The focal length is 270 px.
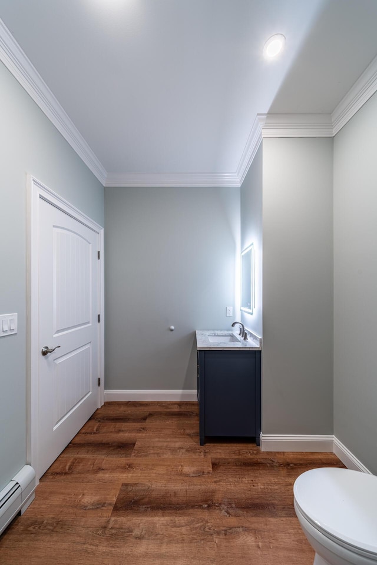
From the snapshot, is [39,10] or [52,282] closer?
[39,10]

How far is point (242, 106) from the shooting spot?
2.00 m

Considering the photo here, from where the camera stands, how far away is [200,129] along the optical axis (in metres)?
2.26

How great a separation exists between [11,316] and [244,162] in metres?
2.45

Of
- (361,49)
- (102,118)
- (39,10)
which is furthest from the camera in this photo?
(102,118)

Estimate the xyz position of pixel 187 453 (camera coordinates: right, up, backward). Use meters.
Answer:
(-0.01, -1.36, -2.13)

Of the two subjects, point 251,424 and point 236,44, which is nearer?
point 236,44

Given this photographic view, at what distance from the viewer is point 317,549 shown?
991 millimetres

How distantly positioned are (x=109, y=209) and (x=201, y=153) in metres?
1.24

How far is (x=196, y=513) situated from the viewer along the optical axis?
1551 millimetres

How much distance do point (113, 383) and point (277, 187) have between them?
2.69 metres

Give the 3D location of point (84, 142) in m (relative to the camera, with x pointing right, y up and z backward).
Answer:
(-0.95, 1.28, -2.44)

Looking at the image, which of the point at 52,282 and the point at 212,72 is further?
the point at 52,282

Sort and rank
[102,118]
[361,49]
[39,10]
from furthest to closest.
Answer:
[102,118], [361,49], [39,10]

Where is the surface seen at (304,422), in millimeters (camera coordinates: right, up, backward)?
(935, -1125, -2152)

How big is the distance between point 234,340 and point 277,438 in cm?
95

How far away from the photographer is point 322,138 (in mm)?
2154

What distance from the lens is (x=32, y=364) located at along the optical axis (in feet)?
5.54

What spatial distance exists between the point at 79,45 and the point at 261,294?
1.98 m

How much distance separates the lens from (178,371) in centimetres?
312

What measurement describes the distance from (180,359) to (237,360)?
3.50ft

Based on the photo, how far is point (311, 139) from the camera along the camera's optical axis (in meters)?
2.16

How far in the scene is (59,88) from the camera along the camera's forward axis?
1.80m
